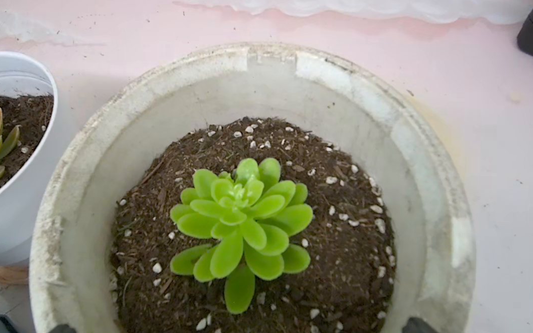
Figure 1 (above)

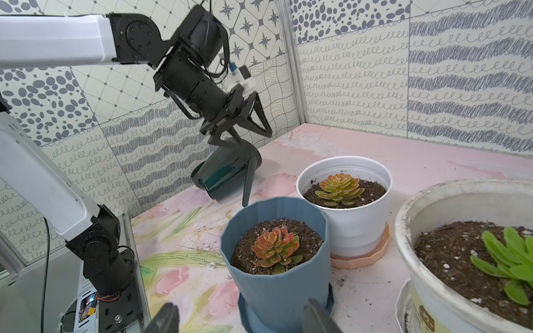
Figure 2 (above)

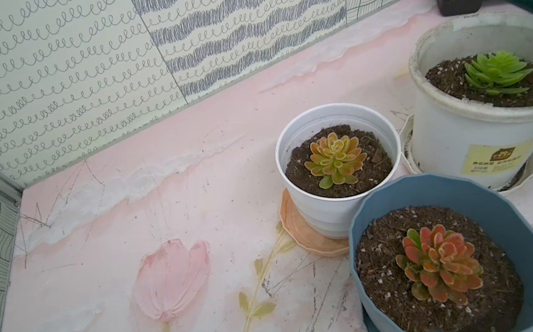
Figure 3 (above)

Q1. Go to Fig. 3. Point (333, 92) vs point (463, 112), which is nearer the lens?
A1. point (463, 112)

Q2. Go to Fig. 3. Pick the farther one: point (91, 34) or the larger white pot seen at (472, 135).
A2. point (91, 34)

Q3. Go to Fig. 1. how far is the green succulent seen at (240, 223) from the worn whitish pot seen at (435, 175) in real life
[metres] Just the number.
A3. 0.080

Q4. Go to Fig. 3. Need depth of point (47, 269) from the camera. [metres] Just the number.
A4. 0.472

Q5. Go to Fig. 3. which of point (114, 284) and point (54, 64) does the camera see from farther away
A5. point (54, 64)

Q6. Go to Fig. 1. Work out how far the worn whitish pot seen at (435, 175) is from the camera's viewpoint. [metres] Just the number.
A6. 0.137

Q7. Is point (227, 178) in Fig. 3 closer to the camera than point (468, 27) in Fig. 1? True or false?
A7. False

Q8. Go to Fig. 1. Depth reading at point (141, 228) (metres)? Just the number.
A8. 0.164

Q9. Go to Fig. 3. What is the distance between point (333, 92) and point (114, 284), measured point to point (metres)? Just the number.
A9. 0.464

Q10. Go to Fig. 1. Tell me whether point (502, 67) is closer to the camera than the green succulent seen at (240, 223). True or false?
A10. False

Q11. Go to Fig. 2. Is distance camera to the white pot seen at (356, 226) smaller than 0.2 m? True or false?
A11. False

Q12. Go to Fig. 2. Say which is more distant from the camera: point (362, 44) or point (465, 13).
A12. point (362, 44)

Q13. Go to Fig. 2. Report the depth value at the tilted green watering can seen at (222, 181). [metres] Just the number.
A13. 0.614

